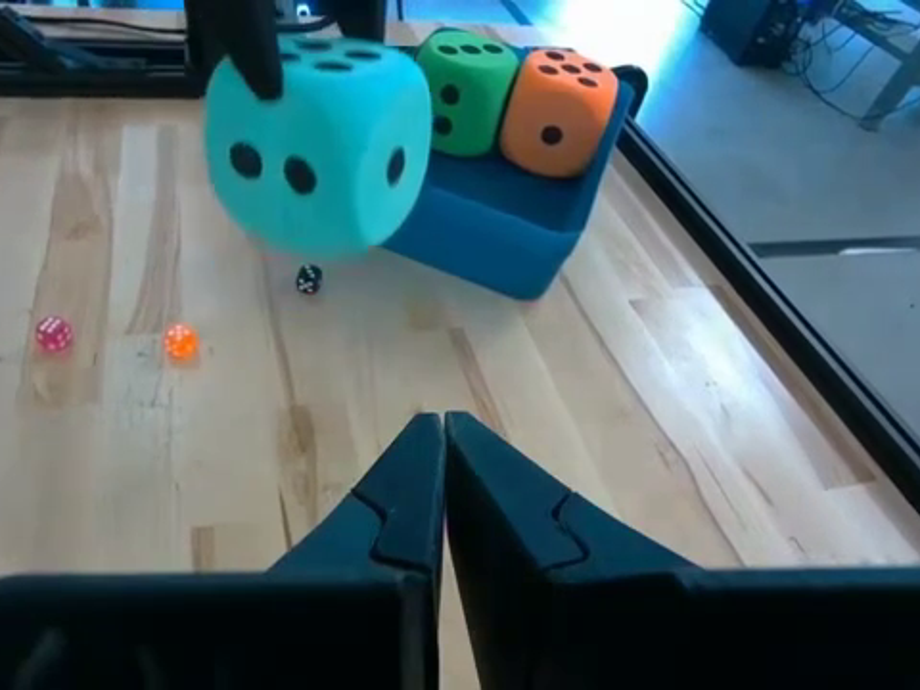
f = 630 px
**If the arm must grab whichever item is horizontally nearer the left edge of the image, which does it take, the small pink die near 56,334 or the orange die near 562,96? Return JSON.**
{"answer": "the small pink die"}

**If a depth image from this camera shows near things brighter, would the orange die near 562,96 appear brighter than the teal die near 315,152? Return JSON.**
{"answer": "no"}

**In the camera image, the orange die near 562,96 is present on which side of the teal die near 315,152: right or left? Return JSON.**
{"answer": "right"}

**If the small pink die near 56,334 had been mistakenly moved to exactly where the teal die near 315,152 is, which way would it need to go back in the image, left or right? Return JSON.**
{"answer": "left"}

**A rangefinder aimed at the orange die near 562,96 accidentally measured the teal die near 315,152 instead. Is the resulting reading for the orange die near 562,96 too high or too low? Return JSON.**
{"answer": "too low"}

